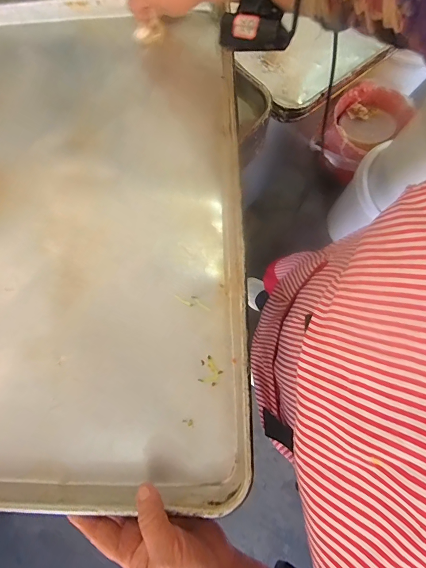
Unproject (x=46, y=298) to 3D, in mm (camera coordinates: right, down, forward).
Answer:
(-192, 13, 387)

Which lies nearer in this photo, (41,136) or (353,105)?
(41,136)

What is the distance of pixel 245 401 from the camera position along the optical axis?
0.350 m

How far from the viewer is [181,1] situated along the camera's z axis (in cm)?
35.3

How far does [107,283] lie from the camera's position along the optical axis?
391mm

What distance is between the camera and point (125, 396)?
1.232ft

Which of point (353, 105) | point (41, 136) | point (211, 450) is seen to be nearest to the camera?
point (211, 450)

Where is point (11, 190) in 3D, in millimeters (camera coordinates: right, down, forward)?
(-255, -120, 404)

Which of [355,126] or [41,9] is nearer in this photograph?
[41,9]

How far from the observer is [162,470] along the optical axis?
1.226ft

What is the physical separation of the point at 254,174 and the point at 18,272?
109.8 centimetres

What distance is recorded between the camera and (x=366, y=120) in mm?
1215

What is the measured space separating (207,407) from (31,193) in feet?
1.058

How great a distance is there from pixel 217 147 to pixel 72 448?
0.367 metres

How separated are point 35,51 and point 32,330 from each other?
377 mm

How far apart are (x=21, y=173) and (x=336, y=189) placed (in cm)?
121.2

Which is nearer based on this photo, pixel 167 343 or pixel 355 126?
pixel 167 343

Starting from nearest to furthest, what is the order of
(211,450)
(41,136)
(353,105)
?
(211,450)
(41,136)
(353,105)

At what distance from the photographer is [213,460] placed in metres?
0.373

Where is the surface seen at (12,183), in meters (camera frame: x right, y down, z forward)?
(-0.255, -0.129, 0.406)

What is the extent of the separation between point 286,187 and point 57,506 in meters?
1.255

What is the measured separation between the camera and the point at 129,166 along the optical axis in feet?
1.375

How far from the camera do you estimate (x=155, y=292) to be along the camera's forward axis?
0.392 meters
